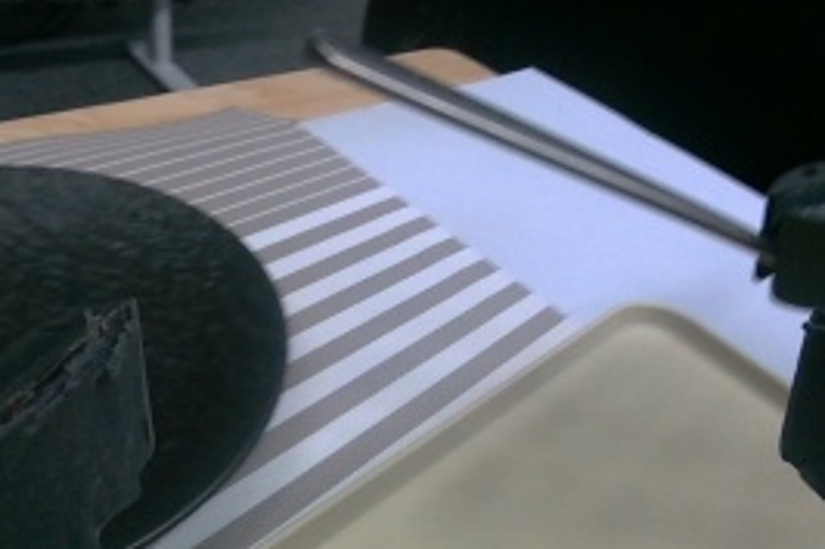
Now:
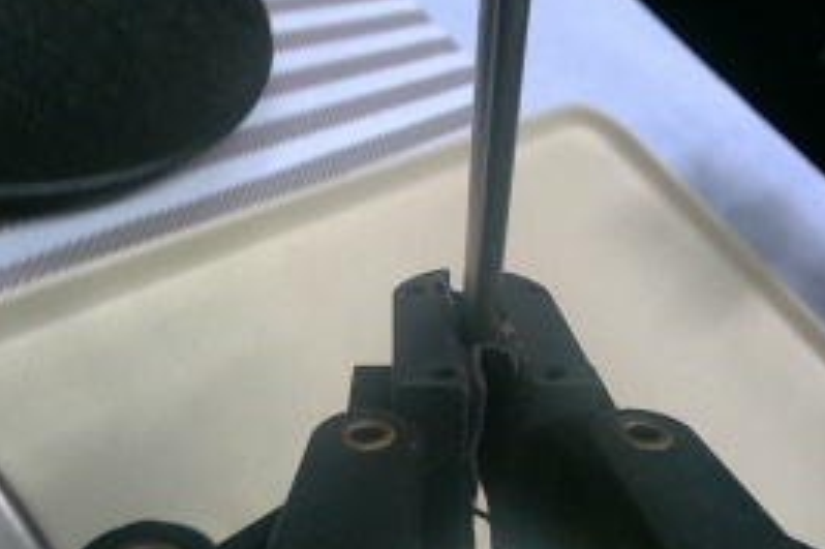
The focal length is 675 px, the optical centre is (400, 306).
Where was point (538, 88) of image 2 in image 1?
[585, 287]
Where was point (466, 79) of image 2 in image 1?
[505, 299]
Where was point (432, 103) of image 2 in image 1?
[470, 340]
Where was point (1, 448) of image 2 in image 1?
out of view
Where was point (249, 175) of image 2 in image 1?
[276, 481]
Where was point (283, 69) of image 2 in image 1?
[311, 346]
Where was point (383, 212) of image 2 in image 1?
[419, 493]
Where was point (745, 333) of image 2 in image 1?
out of view
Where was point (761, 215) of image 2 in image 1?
out of view
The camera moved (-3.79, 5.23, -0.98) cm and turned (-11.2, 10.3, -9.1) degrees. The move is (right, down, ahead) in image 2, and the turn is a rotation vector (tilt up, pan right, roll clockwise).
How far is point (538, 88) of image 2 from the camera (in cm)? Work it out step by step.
Same point in image 1: (585, 287)
Lens distortion: small
Corrected for the turn = (585, 287) rotated by (11.2, -10.3, 9.1) degrees = (473, 176)
Parallax in y = 176 - 88 = 88 px
Pixels from centre = 176 - 306 = -130 px
Depth = (focal length * move down - pixels from centre * move ahead) / parallax = (675 * 5.23 - (-130) * (-0.98)) / 88 = (3530.25 - 127.4) / 88 = 3402.85 / 88 = 38.7 cm
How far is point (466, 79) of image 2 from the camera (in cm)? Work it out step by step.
Same point in image 1: (505, 299)
Lens distortion: small
Corrected for the turn = (505, 299) rotated by (11.2, -10.3, 9.1) degrees = (394, 173)
Parallax in y = 173 - 79 = 94 px
Pixels from centre = 173 - 306 = -133 px
Depth = (focal length * move down - pixels from centre * move ahead) / parallax = (675 * 5.23 - (-133) * (-0.98)) / 94 = (3530.25 - 130.34) / 94 = 3399.91 / 94 = 36.2 cm
